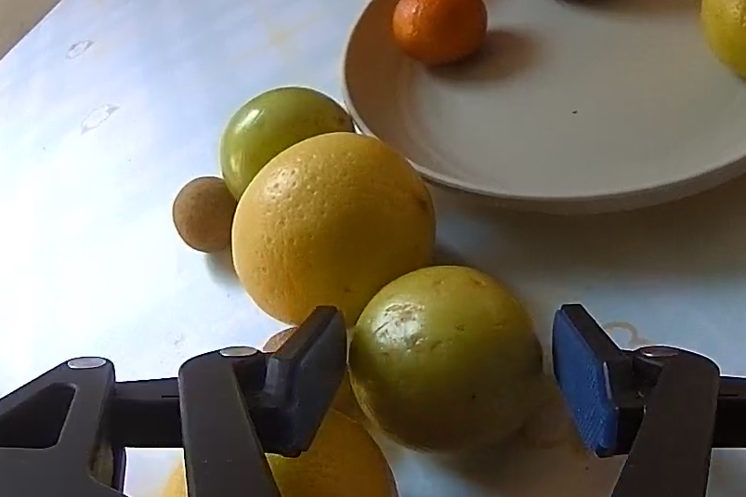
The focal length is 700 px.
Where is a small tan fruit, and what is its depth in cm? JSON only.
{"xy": [203, 215], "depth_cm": 23.8}
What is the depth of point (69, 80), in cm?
39.9
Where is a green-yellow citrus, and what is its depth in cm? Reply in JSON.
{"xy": [445, 356], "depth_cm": 12.7}
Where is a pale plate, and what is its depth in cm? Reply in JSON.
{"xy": [666, 150], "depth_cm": 21.7}
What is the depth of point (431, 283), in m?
0.137
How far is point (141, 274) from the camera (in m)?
0.251
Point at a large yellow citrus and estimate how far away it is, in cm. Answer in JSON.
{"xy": [333, 226], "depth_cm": 17.3}
